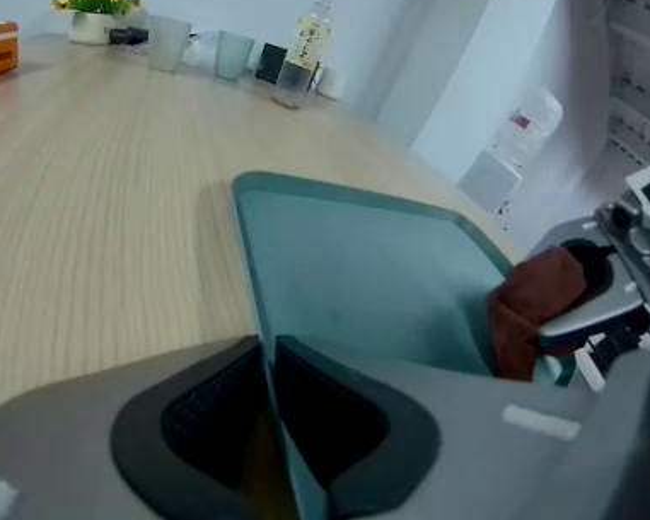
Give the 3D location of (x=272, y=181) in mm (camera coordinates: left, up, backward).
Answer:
(43, 66, -206)

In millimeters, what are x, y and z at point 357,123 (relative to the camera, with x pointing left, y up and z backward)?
(-93, 339, -601)

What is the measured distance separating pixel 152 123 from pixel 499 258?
0.422 meters

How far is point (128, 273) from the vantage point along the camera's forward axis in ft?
0.335

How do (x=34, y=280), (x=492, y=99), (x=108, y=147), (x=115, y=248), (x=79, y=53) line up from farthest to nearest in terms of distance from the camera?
(x=492, y=99), (x=79, y=53), (x=108, y=147), (x=115, y=248), (x=34, y=280)

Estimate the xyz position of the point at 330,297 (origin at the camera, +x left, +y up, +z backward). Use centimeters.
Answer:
(-0.3, -2.2, -15.7)

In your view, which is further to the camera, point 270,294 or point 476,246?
point 476,246

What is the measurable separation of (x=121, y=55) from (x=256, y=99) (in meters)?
0.318

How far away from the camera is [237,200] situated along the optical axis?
179 millimetres

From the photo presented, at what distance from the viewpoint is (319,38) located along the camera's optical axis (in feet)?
1.157

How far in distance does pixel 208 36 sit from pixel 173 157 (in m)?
0.486

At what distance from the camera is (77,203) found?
4.13 inches

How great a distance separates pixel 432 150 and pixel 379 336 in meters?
1.142

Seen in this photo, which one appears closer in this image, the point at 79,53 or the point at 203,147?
the point at 203,147

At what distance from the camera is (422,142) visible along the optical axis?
3.307 ft

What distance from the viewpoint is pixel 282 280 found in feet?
0.500

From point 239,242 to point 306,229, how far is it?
58 millimetres

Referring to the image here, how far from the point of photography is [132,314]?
0.303ft

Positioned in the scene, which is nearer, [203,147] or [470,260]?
[203,147]

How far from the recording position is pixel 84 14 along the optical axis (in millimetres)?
242

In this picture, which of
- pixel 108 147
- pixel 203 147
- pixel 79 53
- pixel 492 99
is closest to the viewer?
pixel 108 147

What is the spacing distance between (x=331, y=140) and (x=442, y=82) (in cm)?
80.7

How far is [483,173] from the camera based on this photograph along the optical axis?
1.447 meters
